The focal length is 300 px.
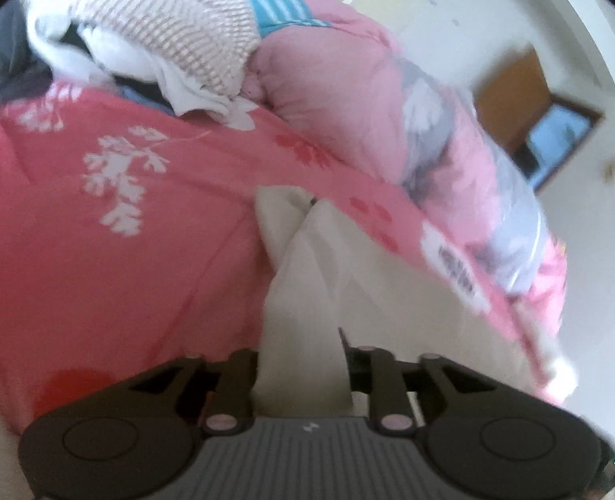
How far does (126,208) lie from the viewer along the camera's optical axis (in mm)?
176

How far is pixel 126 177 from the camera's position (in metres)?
0.194

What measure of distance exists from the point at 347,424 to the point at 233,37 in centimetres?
48.7

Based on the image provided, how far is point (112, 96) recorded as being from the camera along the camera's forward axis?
0.252 meters

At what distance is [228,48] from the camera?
33.8 cm

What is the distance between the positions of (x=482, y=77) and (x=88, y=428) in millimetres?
2983

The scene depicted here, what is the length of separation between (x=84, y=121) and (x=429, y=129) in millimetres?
573

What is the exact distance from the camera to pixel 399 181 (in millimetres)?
607

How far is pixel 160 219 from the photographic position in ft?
0.620

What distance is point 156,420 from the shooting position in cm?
5.4

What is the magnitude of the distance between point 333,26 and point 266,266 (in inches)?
18.47

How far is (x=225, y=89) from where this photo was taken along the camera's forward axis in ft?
1.071

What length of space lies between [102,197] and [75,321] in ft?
0.309

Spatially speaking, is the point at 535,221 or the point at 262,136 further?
the point at 535,221

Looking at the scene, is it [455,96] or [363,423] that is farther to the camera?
[455,96]

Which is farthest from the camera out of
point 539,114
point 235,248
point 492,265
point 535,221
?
point 539,114

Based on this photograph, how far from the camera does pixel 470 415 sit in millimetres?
55

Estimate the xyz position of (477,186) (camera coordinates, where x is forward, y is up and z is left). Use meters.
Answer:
(0.568, 0.143, -0.371)

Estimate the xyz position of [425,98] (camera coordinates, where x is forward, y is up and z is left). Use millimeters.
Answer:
(505, 304, -232)

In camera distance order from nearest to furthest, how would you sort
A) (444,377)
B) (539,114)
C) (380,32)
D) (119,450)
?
(119,450), (444,377), (380,32), (539,114)

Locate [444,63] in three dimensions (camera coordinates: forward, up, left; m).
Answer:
(1.988, 1.612, -1.156)

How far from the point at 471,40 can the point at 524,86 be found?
23.47 inches

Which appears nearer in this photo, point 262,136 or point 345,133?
point 262,136
